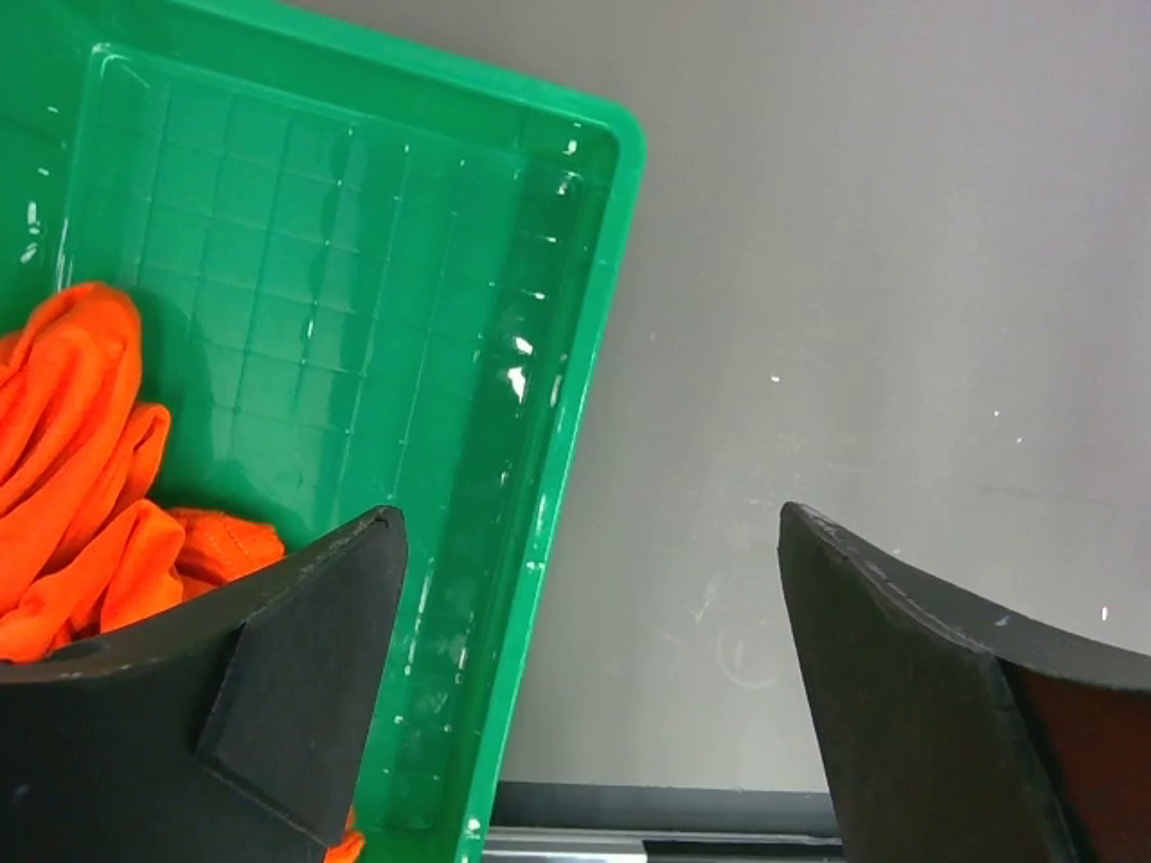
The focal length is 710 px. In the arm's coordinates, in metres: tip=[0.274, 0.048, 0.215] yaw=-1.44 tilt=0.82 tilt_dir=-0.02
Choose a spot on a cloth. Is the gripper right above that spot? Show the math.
Cloth: pixel (101, 561)
Going straight down, the gripper lands at: (539, 458)
Offset right in the image ≈ -0.163 m
Offset up in the image ≈ -0.035 m
Image right, in the arm's axes = (cos(yaw), sin(yaw)) = (cos(-1.44), sin(-1.44)) = (0.130, -0.991)
Image up, in the arm's axes = (-sin(yaw), cos(yaw)) = (0.991, 0.130)
Move = offset right × image right + offset up × image up = -0.163 × (0.130, -0.991) + (-0.035) × (0.991, 0.130) = (-0.056, 0.157) m
Goal = tip + move = (0.274, 0.048) + (-0.056, 0.157) = (0.218, 0.205) m
Distance to move = √((-0.056)² + 0.157²) = 0.167 m
Lined up (within 0.02 m)? 0.167 ≥ 0.02, so no
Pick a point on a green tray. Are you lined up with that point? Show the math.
Green tray: pixel (362, 229)
Going straight down, the gripper lands at: (539, 458)
Offset right in the image ≈ -0.077 m
Offset up in the image ≈ 0.101 m
Image right, in the arm's axes = (cos(yaw), sin(yaw)) = (cos(-1.44), sin(-1.44)) = (0.130, -0.991)
Image up, in the arm's axes = (-sin(yaw), cos(yaw)) = (0.991, 0.130)
Move = offset right × image right + offset up × image up = -0.077 × (0.130, -0.991) + 0.101 × (0.991, 0.130) = (0.090, 0.089) m
Goal = tip + move = (0.274, 0.048) + (0.090, 0.089) = (0.364, 0.137) m
Distance to move = √(0.090² + 0.089²) = 0.127 m
Lined up (within 0.02 m)? 0.127 ≥ 0.02, so no
